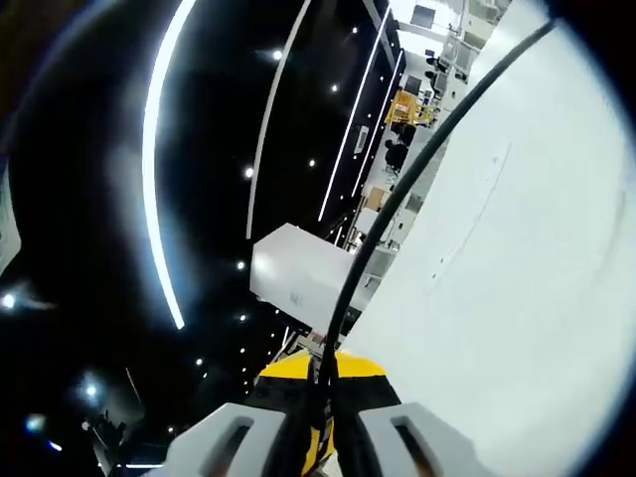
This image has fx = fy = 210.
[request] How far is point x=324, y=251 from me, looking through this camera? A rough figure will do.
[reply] approximately 138 in
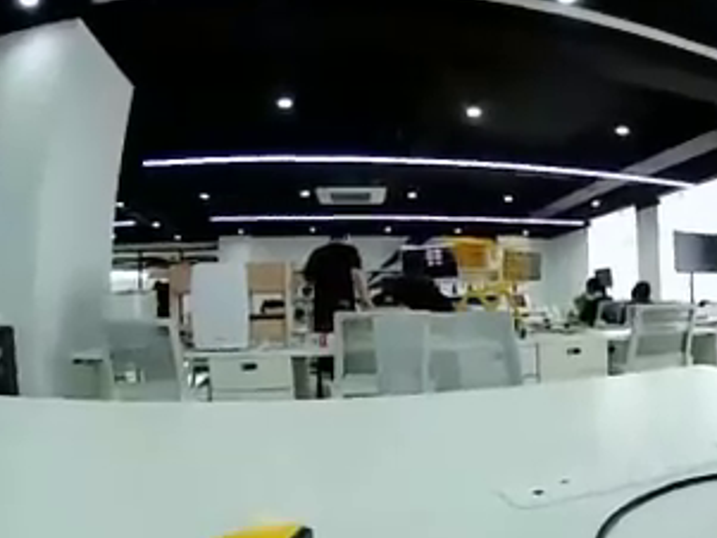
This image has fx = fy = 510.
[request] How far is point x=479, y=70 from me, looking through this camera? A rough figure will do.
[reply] approximately 147 in
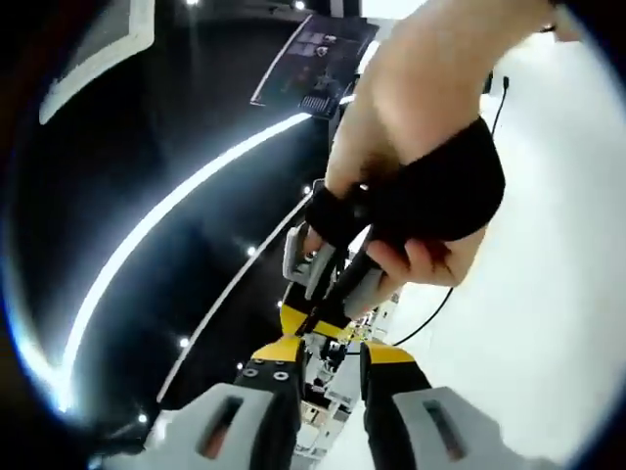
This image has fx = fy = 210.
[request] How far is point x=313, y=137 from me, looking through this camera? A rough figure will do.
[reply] approximately 140 in
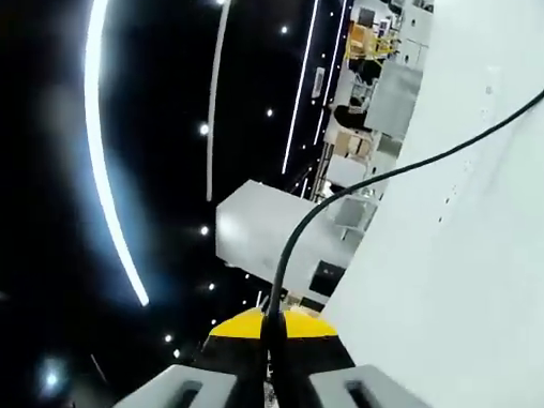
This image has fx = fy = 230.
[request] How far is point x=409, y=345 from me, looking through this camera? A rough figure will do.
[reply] approximately 9 in
